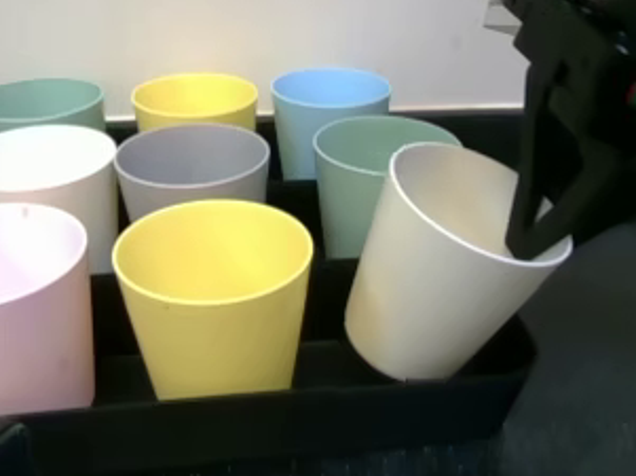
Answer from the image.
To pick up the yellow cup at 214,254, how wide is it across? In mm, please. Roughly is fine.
Approximately 64 millimeters

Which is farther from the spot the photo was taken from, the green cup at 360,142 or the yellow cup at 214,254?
The green cup

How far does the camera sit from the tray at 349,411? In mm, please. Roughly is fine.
Approximately 276 millimeters

